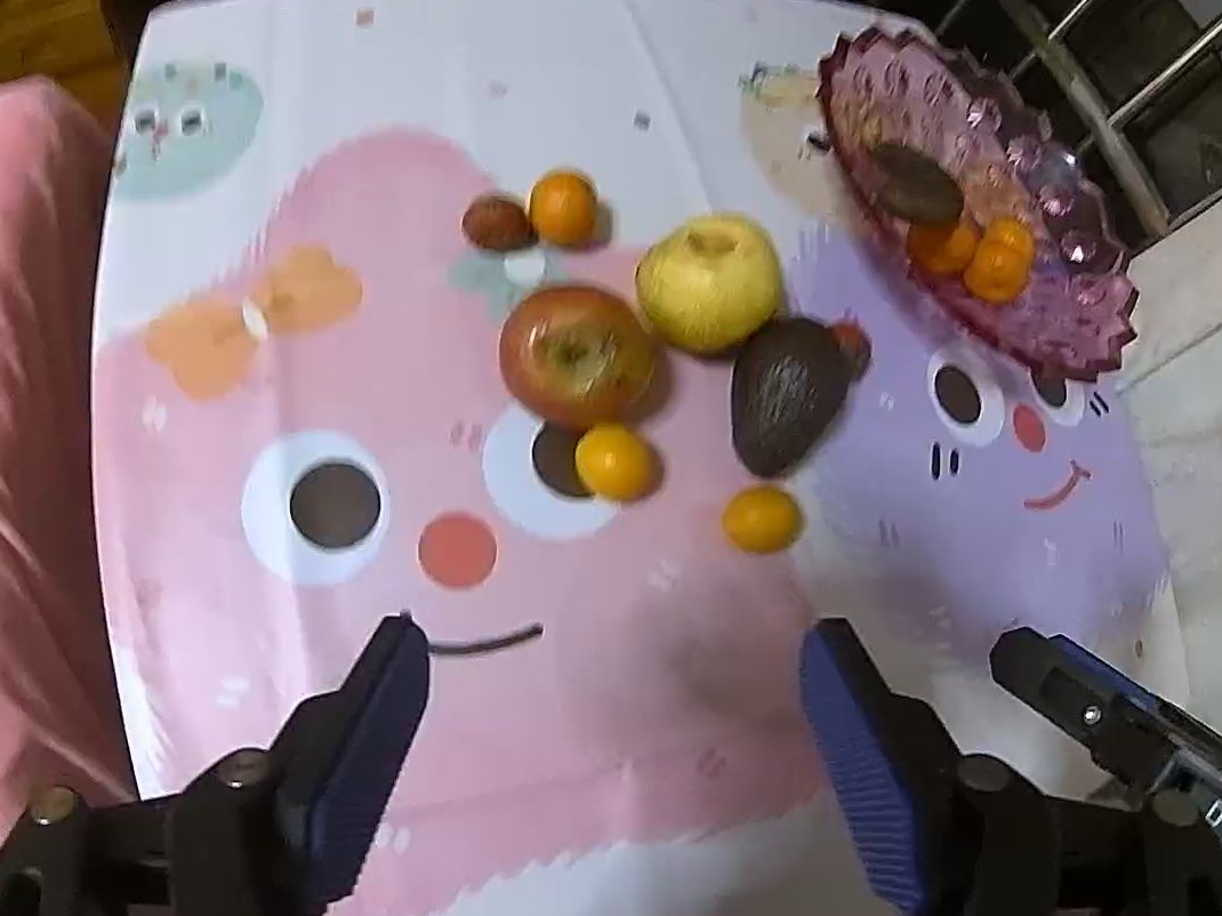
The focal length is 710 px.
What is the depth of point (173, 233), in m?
0.309
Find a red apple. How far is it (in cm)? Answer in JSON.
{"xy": [577, 356], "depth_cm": 28.5}
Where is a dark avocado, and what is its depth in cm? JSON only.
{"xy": [785, 396], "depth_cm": 31.3}
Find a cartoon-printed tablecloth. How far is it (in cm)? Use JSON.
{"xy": [383, 57], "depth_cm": 37.3}
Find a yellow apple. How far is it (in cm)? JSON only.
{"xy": [710, 282], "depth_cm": 30.6}
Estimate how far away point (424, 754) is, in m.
0.273
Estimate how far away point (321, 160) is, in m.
0.342
